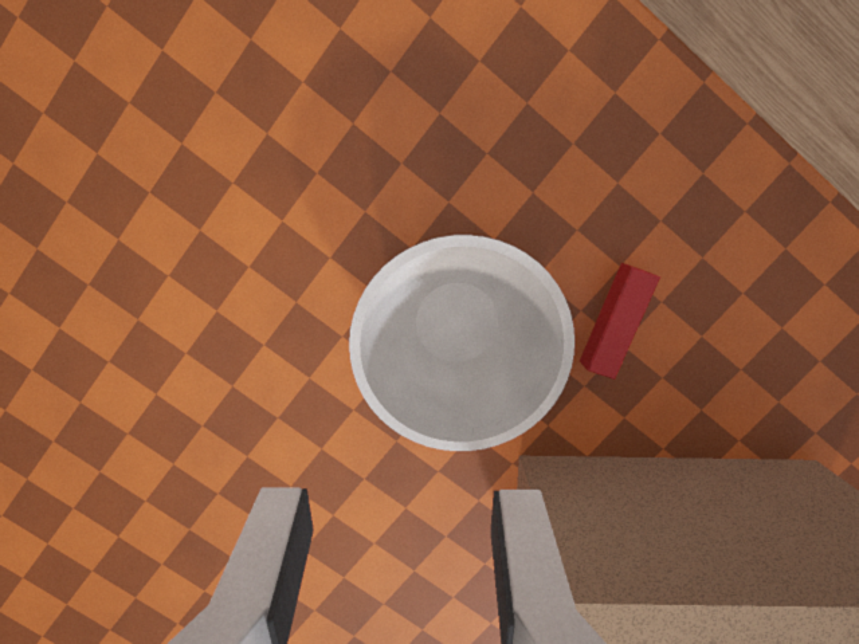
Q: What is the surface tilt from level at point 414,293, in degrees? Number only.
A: 49
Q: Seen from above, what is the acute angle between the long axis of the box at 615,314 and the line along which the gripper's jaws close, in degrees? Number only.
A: 71
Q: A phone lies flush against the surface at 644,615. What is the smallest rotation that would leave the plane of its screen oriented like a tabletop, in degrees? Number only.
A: 0
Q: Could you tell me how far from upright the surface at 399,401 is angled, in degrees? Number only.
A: 18
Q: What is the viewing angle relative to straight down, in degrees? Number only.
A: 14
